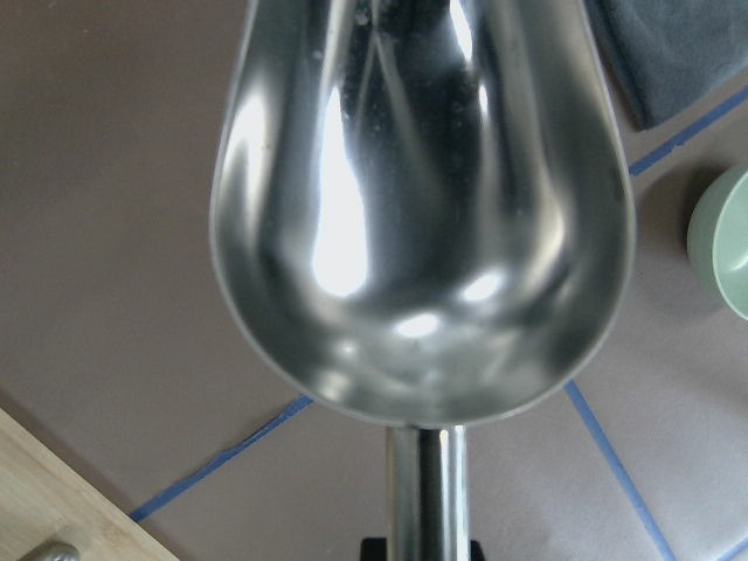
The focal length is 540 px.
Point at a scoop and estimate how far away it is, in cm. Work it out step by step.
Position in the image: (422, 209)
Opposite edges: (219, 280), (624, 280)
Apparent size = 624 - 219 = 405 px
Real size ≈ 10.3 cm
Depth = focal length × real size / apparent size = 540 × 10.3 / 405 = 13.7 cm
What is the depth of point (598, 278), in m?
0.138
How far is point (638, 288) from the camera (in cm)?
45.0
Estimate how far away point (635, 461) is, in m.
0.488
